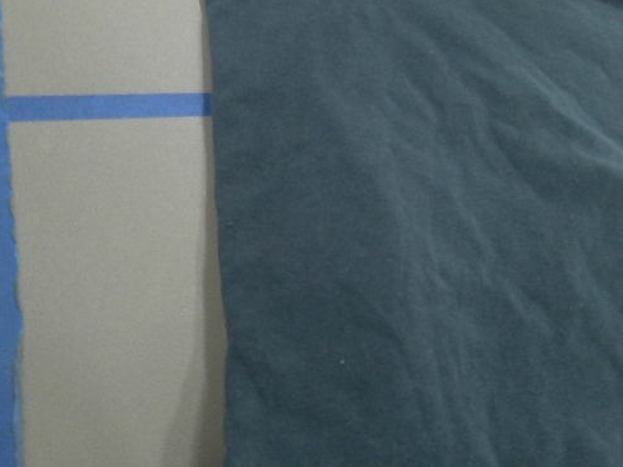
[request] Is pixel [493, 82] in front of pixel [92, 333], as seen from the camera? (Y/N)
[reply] N
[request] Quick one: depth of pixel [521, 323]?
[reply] 0.218m
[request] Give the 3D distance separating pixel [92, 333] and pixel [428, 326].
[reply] 0.109m
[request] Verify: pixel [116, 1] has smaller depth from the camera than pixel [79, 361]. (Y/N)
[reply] N
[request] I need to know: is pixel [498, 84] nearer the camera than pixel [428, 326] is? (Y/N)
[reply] N
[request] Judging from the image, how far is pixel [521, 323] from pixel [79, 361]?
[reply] 0.152m
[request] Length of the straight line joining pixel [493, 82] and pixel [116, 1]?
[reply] 0.159m
